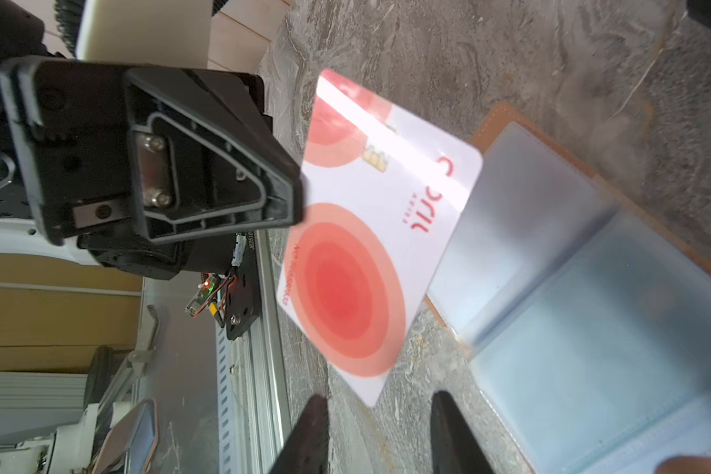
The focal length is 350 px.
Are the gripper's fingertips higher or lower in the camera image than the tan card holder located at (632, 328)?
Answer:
The gripper's fingertips are lower in the camera image.
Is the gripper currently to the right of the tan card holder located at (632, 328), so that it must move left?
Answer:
No.
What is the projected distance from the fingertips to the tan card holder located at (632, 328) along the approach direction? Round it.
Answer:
About 4 centimeters along the axis.
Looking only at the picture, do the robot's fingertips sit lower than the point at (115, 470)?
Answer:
No.
